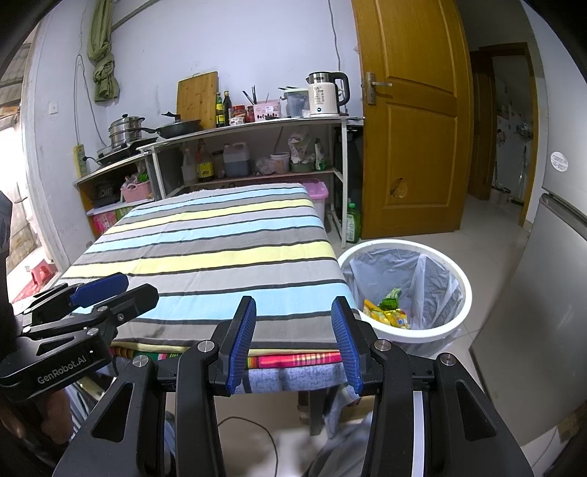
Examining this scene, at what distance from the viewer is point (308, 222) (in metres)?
0.431

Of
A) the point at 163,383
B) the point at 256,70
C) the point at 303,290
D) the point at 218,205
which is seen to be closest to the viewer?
the point at 163,383

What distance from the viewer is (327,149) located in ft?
4.532

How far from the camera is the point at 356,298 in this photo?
17.07 inches

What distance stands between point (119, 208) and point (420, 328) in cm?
166.3

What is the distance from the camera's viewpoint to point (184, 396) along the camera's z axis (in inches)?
1.99

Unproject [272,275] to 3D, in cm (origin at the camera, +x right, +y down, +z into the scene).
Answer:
(-2.6, 3.8, 29.7)

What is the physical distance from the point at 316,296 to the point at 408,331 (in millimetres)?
128

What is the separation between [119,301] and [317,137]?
4.805 ft

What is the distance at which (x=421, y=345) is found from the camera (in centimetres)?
25.0

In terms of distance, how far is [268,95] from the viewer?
4.014 feet

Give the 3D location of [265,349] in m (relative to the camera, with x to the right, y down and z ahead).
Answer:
(-0.024, 0.094, 0.189)

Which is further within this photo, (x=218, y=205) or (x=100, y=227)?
(x=100, y=227)

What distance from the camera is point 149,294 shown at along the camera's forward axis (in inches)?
5.40

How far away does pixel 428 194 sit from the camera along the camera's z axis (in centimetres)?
122.6

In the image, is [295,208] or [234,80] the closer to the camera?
[295,208]

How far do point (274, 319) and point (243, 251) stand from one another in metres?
0.157

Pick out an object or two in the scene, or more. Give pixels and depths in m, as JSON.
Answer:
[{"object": "wooden door", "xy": [415, 121], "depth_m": 0.990}, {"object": "kettle", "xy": [325, 94], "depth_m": 0.872}, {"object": "white bin", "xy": [459, 279], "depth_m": 0.314}]
